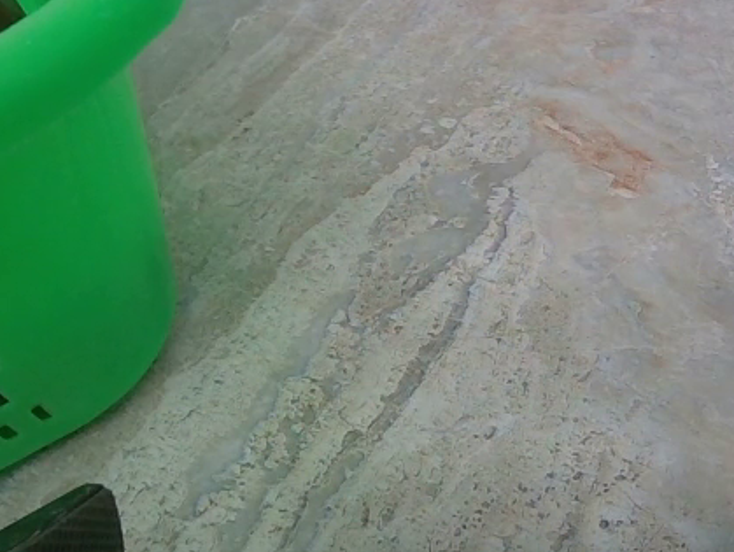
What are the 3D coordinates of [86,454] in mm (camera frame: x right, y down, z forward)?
(-63, 41, 163)

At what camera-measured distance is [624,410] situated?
145 mm

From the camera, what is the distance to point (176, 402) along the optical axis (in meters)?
0.168

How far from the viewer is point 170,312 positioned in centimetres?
17.7

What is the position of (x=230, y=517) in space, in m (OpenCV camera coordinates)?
(-0.028, 0.050, 0.145)

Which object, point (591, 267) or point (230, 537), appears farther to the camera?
point (591, 267)

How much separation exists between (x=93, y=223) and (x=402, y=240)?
0.086 metres

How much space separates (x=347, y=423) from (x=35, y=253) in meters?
0.072

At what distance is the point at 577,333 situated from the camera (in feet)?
0.529

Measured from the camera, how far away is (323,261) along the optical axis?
19.3cm

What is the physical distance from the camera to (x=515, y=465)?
14.1 cm

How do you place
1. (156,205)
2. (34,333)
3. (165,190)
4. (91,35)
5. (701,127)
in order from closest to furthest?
(91,35) → (34,333) → (156,205) → (701,127) → (165,190)

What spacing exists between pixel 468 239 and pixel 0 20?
14.5 centimetres

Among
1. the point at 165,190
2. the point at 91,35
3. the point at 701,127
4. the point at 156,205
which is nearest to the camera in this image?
the point at 91,35

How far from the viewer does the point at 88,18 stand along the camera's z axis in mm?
93

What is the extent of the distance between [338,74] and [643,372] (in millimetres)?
165

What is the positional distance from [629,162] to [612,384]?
0.082m

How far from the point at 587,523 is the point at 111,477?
0.103 m

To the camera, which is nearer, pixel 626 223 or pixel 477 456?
pixel 477 456

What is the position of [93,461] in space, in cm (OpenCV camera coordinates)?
(-6.1, 4.2, 16.1)

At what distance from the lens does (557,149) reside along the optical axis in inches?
8.27

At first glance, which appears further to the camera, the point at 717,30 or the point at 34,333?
the point at 717,30

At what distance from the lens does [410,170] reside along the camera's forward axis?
0.703 feet
